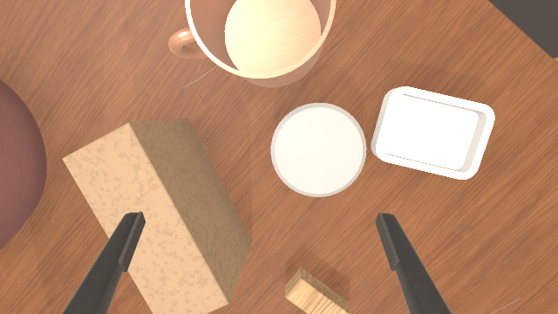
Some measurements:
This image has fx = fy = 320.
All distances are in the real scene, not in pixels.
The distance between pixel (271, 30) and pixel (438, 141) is 18.8 cm.
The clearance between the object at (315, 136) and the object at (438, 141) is 1.0 cm.
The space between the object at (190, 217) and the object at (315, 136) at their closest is 6.0 cm.
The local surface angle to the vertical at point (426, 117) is 90°.
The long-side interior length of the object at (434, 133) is 8.1 cm.
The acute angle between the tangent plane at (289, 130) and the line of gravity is 90°.
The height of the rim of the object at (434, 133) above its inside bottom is 1.4 cm.
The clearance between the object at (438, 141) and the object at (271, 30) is 7.2 cm.
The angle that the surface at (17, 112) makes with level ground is 71°.
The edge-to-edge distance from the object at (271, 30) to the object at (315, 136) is 2.3 cm.
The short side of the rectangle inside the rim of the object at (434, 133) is 5.6 cm.
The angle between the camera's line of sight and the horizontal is 81°.
